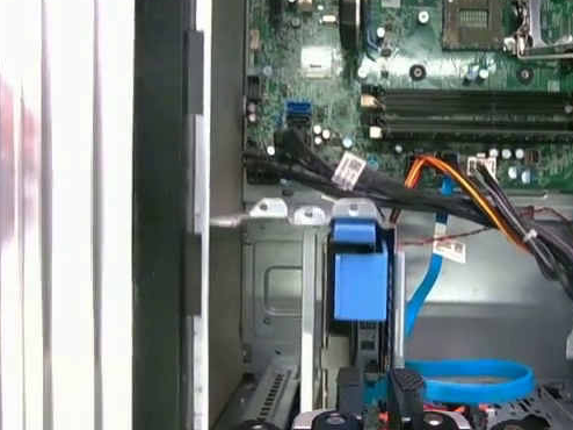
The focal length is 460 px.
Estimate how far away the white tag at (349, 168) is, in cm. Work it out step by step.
Physical span ≈ 2.0 cm
Edge pixels: (340, 187), (356, 156)
Apparent span = √((356 - 340)² + (187 - 156)²) = 35 px
Distance from the camera = focal length · physical span / apparent span = 460 · 2.0 / 35 = 26.3 cm
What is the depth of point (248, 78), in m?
0.319
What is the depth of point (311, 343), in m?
0.189
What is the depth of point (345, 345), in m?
0.191
